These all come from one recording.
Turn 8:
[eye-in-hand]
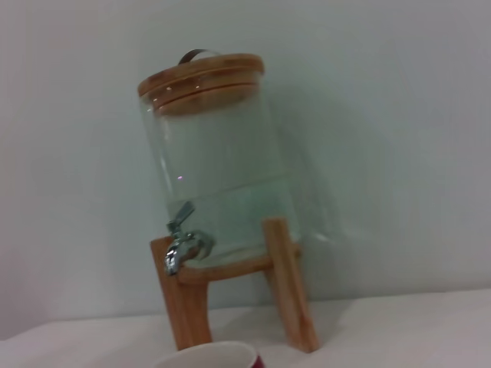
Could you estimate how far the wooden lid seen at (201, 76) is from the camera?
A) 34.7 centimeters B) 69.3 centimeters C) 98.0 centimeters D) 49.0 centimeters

D

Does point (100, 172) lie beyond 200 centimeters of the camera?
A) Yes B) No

B

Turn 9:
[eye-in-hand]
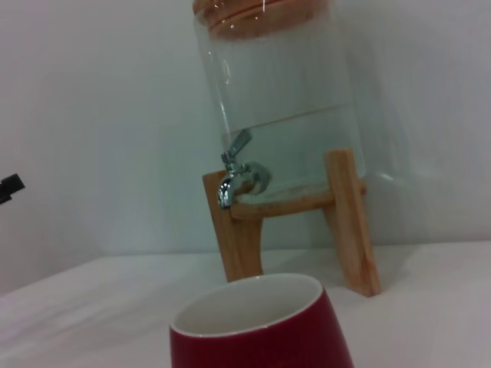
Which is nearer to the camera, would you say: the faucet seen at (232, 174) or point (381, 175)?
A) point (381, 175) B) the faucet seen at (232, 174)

B

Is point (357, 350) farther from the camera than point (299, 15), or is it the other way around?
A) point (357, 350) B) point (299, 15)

B

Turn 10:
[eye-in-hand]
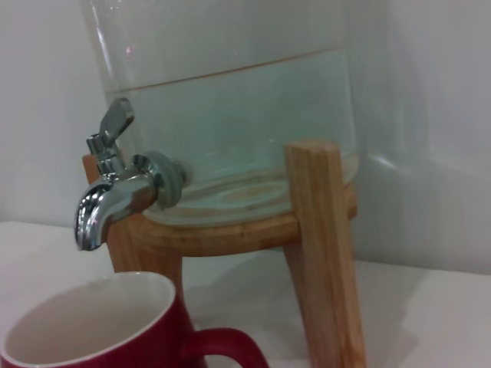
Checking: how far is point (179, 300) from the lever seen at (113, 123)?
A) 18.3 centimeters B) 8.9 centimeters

B

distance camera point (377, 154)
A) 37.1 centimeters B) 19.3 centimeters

A

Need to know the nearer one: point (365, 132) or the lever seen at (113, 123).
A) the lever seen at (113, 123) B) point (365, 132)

A

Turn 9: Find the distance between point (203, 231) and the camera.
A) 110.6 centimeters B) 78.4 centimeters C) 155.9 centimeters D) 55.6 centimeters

B

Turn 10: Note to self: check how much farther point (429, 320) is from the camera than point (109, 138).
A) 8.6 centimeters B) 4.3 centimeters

A

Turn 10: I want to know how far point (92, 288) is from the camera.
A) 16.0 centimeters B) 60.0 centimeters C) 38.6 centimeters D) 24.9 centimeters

D

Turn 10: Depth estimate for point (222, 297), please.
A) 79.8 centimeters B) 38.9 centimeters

B

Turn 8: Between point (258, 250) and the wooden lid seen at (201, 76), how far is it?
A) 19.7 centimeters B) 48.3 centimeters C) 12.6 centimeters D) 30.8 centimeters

A

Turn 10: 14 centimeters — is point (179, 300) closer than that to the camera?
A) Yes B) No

B

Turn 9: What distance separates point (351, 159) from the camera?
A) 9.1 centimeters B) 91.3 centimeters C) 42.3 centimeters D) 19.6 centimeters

C

